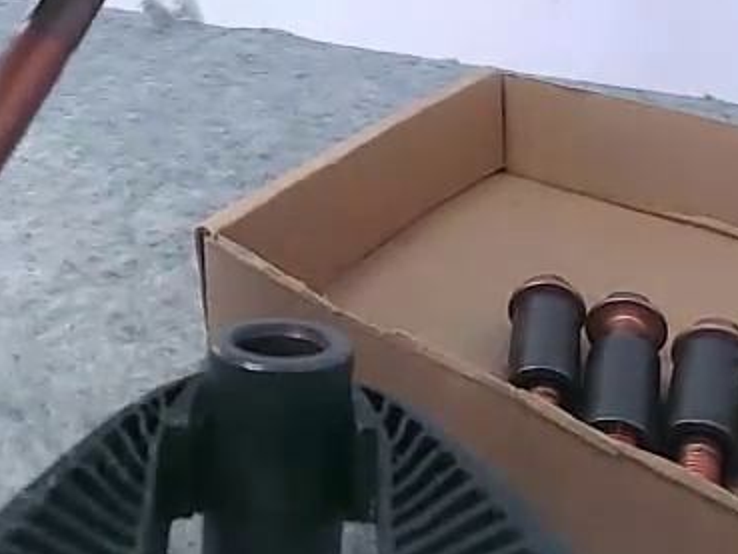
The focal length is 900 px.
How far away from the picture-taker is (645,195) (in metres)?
0.318

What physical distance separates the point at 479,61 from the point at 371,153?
0.713 feet

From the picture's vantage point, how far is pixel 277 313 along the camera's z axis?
21.7cm

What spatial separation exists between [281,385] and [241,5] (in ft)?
1.461

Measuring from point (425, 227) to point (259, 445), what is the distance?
206 millimetres

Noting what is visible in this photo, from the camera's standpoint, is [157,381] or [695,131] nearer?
[157,381]

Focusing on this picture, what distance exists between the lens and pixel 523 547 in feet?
0.296

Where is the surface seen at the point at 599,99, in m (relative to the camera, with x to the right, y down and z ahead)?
(0.080, -0.062, 0.314)

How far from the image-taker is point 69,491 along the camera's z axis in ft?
0.311

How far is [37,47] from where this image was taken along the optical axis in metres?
0.136

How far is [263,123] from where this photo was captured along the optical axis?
39.4cm

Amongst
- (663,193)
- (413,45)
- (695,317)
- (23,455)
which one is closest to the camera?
(23,455)

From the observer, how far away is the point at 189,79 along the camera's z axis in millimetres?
442

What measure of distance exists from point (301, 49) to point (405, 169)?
21.3 centimetres

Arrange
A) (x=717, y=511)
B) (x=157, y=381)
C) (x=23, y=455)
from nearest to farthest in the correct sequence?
(x=717, y=511) → (x=23, y=455) → (x=157, y=381)

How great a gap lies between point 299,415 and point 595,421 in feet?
0.396

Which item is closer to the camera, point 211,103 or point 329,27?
point 211,103

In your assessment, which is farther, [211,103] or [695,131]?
[211,103]

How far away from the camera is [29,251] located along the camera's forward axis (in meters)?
0.297

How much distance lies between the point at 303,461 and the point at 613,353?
0.455 feet

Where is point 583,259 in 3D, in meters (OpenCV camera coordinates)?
(0.069, -0.006, 0.296)

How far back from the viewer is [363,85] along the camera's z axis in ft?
1.433

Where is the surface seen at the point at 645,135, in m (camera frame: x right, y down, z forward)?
(0.094, -0.049, 0.309)
